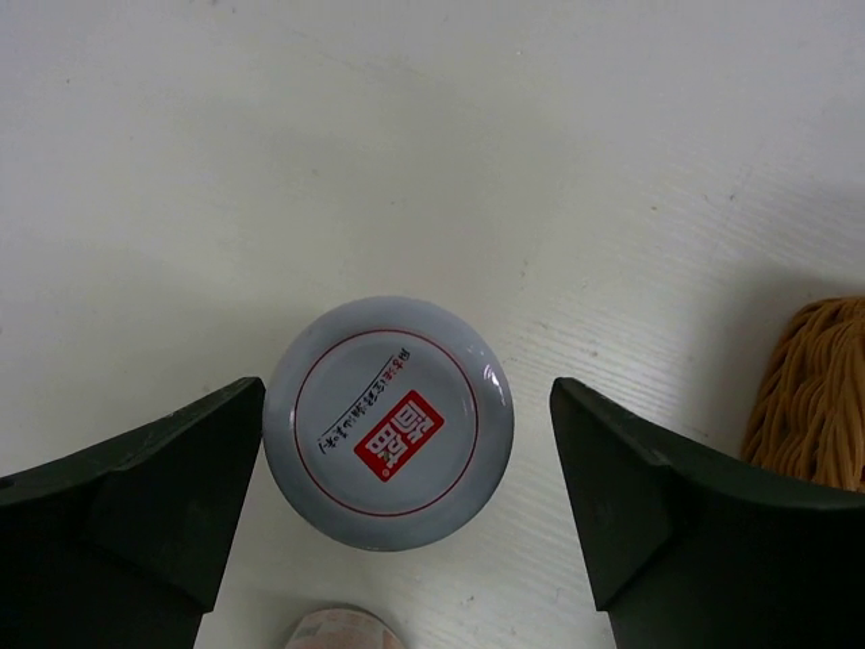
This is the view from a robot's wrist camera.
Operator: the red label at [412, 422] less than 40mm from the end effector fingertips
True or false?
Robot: True
